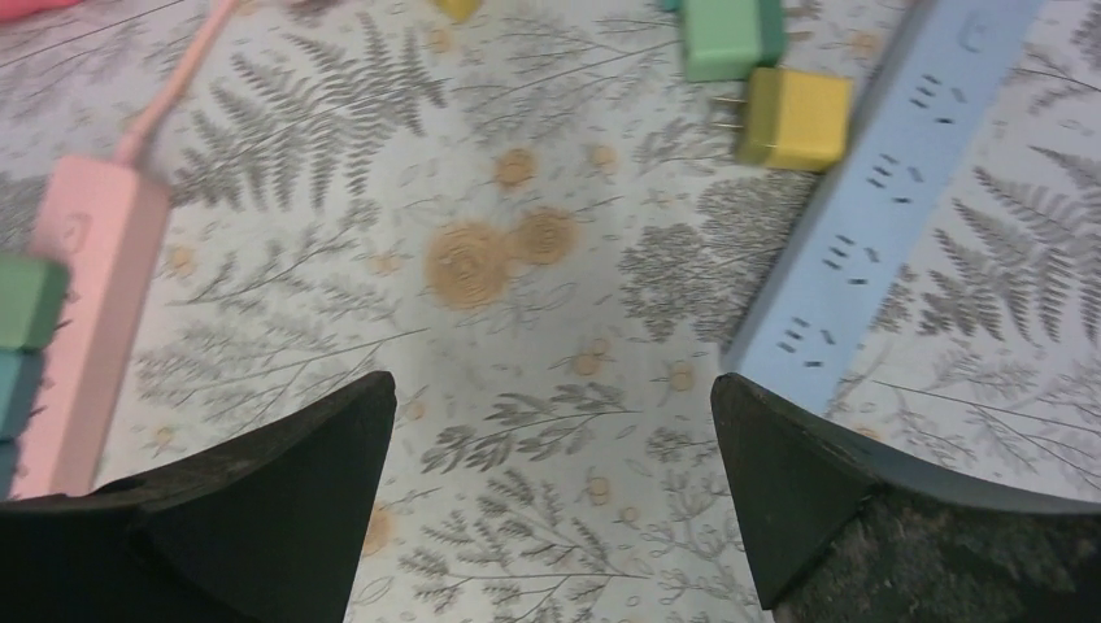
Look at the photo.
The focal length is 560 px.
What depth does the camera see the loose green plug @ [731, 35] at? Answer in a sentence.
Along the camera's viewing axis, the loose green plug @ [731, 35] is 26.1cm out.
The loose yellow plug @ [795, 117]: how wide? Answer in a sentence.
A gripper closing on the loose yellow plug @ [795, 117] needs an opening of about 4.8cm.
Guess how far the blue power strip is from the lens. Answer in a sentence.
The distance between the lens and the blue power strip is 25.0cm.
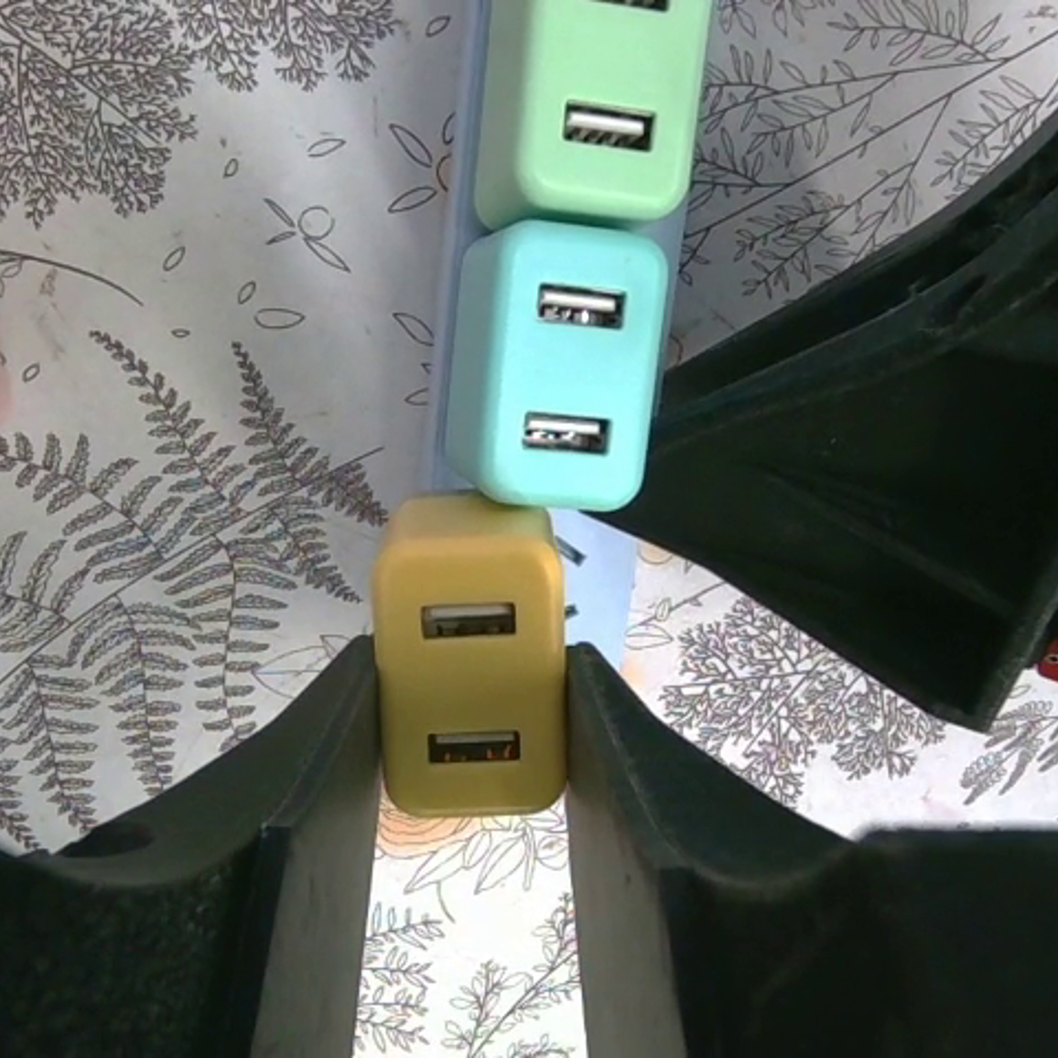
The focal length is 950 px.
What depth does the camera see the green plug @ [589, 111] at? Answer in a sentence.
Along the camera's viewing axis, the green plug @ [589, 111] is 12.7cm out.
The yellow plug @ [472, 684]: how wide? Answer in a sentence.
A gripper closing on the yellow plug @ [472, 684] needs an opening of about 2.5cm.
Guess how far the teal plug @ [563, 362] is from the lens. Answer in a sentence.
The distance between the lens and the teal plug @ [563, 362] is 13.4cm.
